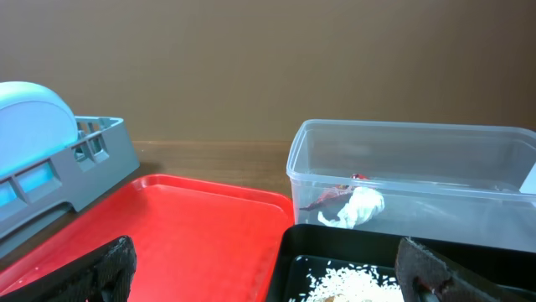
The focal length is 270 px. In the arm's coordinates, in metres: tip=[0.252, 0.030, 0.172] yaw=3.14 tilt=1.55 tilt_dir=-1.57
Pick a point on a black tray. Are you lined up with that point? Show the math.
Black tray: at (316, 242)
Going straight down, the gripper lands: below the picture
Gap right in the picture: about 0.053 m
Gap up in the picture: about 0.171 m
Picture right, in the arm's axes = (cos(yaw), sin(yaw)) = (cos(3.14), sin(3.14)) = (-1.000, 0.002)
Picture up, in the arm's axes = (-sin(yaw), cos(yaw)) = (-0.002, -1.000)
Move = gap right * picture right + gap up * picture up = 0.053 * (-1.000, 0.002) + 0.171 * (-0.002, -1.000) = (-0.053, -0.171) m
Target = tip + move = (0.252, 0.030) + (-0.053, -0.171) = (0.199, -0.141) m
Length of the move = sqrt((-0.053)^2 + (-0.171)^2) = 0.179 m
Lined up (within 0.02 m)? 0.179 >= 0.02, so no
